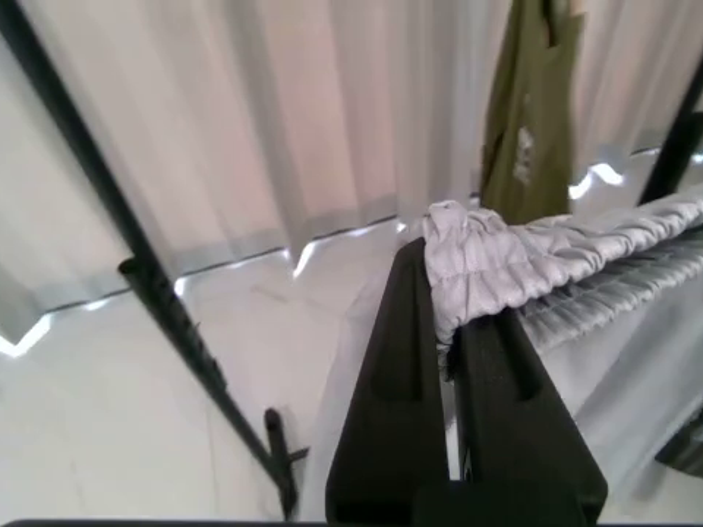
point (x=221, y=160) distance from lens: 1.29 metres
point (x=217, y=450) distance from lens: 1.13 metres
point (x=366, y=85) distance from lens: 1.25 metres
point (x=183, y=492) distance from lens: 1.07 metres
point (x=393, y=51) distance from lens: 1.20 metres
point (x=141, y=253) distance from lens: 0.52 metres
